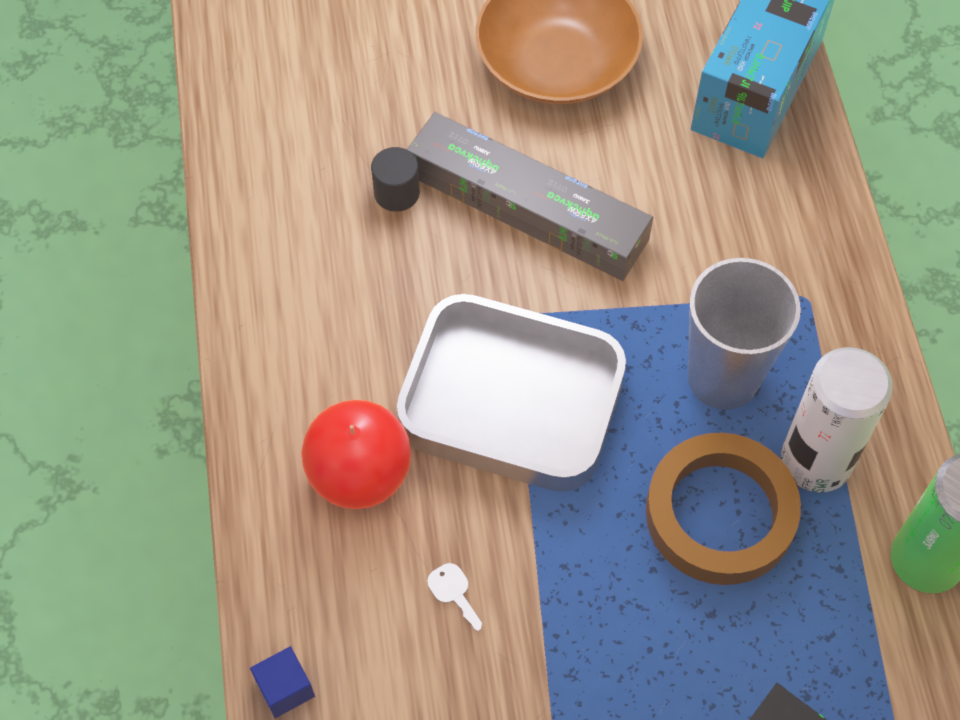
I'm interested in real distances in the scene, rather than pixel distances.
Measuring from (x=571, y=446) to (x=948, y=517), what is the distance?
283 mm

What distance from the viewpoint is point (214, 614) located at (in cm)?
174.2

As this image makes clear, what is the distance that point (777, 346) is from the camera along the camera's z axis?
108.0cm

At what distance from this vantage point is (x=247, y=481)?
1157mm

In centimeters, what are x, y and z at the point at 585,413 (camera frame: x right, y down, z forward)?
(7.9, 4.0, 117.7)

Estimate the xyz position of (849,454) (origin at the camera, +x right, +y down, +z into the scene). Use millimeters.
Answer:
(256, 65, 1089)

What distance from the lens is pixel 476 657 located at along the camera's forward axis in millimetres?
1095

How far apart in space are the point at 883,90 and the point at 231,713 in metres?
1.36

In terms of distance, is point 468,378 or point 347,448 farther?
point 468,378

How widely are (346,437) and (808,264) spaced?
40.4 cm

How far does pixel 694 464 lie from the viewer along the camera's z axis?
1.15m

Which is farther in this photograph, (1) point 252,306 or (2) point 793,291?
(1) point 252,306

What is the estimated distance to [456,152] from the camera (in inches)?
49.20

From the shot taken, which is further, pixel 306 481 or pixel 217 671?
pixel 217 671

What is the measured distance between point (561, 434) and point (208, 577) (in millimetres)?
721

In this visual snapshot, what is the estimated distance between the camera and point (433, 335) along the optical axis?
1.20 m

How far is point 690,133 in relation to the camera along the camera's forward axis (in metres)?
1.30
